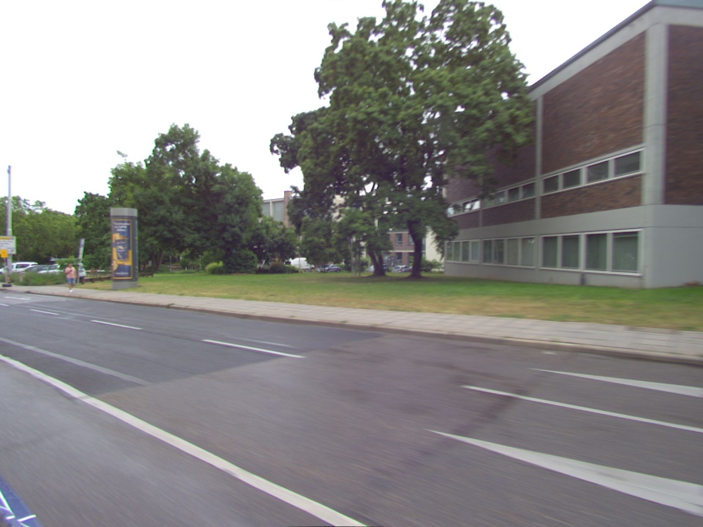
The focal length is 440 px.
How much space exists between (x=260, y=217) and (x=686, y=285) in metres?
39.8

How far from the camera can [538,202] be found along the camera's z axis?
74.5 ft

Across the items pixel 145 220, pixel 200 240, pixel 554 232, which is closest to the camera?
pixel 554 232

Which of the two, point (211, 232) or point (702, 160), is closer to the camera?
point (702, 160)

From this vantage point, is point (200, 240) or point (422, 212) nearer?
point (422, 212)

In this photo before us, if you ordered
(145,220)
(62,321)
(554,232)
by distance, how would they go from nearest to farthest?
(62,321)
(554,232)
(145,220)

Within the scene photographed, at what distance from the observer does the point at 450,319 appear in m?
10.6

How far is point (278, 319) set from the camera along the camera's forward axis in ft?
41.1

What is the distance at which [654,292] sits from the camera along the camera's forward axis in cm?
1265

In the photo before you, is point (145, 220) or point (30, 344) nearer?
point (30, 344)

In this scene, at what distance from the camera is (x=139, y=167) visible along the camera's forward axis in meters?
38.2

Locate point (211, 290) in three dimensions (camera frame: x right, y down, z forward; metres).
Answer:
(-6.81, 1.30, 21.09)

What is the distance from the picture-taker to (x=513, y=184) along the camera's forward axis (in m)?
25.4

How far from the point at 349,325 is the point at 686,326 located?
22.6 feet

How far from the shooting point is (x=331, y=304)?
14721 mm

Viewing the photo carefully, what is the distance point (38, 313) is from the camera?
1486 centimetres

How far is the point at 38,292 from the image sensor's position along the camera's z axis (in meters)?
26.9

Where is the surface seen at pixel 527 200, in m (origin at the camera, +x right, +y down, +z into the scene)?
(9.43, -3.28, 23.83)

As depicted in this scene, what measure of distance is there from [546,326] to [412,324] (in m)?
2.78

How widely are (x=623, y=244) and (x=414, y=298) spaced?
9.37 metres

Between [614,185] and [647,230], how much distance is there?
7.85 ft

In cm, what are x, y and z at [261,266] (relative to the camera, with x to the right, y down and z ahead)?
(-1048, 35, 5037)

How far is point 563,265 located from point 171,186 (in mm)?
35500
